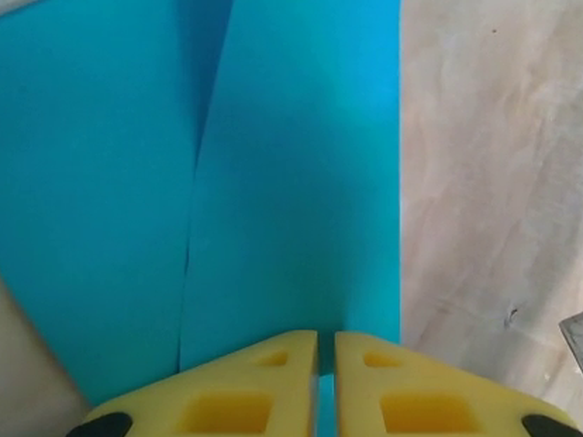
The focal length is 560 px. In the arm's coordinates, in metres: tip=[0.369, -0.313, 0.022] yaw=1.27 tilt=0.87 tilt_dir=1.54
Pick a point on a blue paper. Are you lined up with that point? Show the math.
Blue paper: pixel (51, 117)
Where the gripper would land if it went straight down: (306, 346)
Gap right in the picture ≈ -0.038 m
Gap up in the picture ≈ 0.045 m
Picture right, in the arm's axes = (cos(yaw), sin(yaw)) = (cos(1.27), sin(1.27)) = (0.296, 0.955)
Picture up, in the arm's axes = (-sin(yaw), cos(yaw)) = (-0.955, 0.296)
Move = gap right × picture right + gap up × picture up = -0.038 × (0.296, 0.955) + 0.045 × (-0.955, 0.296) = (-0.054, -0.023) m
Goal = tip + move = (0.369, -0.313) + (-0.054, -0.023) = (0.315, -0.336) m
Length of the move = √((-0.054)² + (-0.023)²) = 0.059 m
Lined up (within 0.02 m)? 0.059 ≥ 0.02, so no
